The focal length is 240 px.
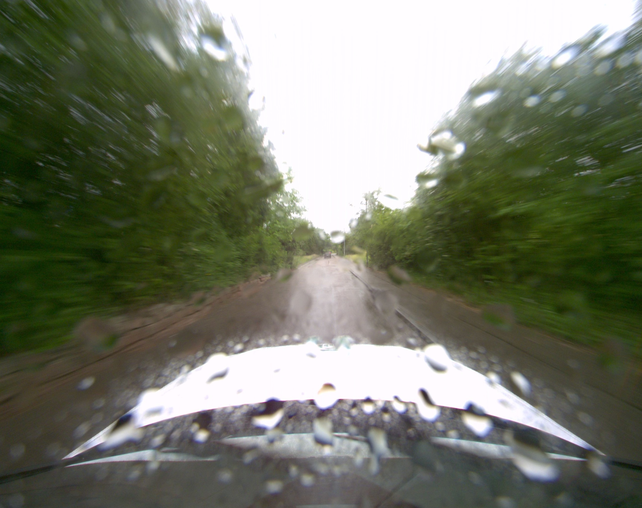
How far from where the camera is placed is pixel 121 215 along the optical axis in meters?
3.19

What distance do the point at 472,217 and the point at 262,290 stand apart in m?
7.95

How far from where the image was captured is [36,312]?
261 centimetres

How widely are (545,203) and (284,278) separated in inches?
485

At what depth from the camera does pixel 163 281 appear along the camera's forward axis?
15.6ft

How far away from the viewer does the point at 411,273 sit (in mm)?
10641

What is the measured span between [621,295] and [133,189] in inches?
317

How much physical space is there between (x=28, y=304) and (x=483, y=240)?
28.1ft

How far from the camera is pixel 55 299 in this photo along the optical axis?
8.99 ft

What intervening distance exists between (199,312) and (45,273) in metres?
3.56

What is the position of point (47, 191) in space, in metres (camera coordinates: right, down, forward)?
(-2.99, -0.64, 2.58)

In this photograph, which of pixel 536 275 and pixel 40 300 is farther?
pixel 536 275

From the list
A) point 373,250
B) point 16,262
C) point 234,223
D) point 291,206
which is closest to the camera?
point 16,262

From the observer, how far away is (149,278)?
433 centimetres

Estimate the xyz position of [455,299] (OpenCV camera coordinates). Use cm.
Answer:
(353, 125, 654)

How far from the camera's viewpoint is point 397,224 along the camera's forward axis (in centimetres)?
1095

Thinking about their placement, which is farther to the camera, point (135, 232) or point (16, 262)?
point (135, 232)

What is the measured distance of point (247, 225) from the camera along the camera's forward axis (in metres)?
8.93

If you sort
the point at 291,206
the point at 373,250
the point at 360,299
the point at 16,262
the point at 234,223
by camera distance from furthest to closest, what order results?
1. the point at 373,250
2. the point at 291,206
3. the point at 234,223
4. the point at 360,299
5. the point at 16,262

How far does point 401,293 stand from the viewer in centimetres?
768

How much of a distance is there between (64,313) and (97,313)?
1.77 feet

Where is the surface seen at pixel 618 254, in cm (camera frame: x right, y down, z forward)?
(447, 3, 367)
